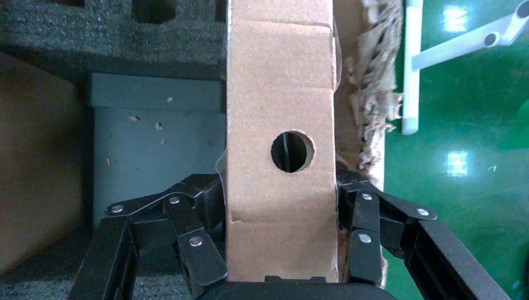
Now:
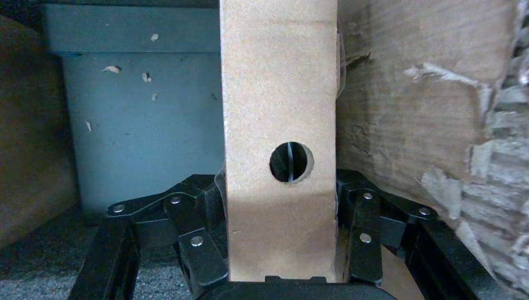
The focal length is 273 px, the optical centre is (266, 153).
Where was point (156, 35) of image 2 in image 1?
[171, 98]
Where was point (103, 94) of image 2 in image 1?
[123, 137]
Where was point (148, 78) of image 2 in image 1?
[159, 127]
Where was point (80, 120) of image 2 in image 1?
[101, 156]
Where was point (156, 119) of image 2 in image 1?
[163, 158]
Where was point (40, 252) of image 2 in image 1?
[60, 261]
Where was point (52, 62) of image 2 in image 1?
[85, 110]
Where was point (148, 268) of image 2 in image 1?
[150, 276]
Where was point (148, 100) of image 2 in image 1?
[158, 143]
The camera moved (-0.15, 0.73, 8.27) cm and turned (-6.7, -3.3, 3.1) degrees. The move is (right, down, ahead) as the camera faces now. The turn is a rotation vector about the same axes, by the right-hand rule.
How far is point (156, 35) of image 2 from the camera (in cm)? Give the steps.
Match in image 1: (171, 98)
Lens distortion: small
Corrected for the turn = (171, 98) rotated by (6.7, 3.3, -3.1) degrees = (182, 70)
Disparity in y = 70 - 35 = 35 px
Pixels from centre = 70 - 153 = -83 px
Depth = (focal length * move down - pixels from centre * move ahead) / disparity = (273 * 0.73 - (-83) * 8.27) / 35 = (199.29 - (-686.41)) / 35 = 885.7 / 35 = 25.3 cm
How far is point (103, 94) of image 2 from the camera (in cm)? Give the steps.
Match in image 1: (123, 137)
Lens distortion: small
Corrected for the turn = (123, 137) rotated by (6.7, 3.3, -3.1) degrees = (139, 113)
Disparity in x = 139 - 103 = 36 px
Pixels from centre = 139 - 266 = -127 px
Depth = (focal length * move right - pixels from centre * move ahead) / disparity = (273 * (-0.15) - (-127) * 8.27) / 36 = (-40.95 - (-1050.29)) / 36 = 1009.34 / 36 = 28.0 cm
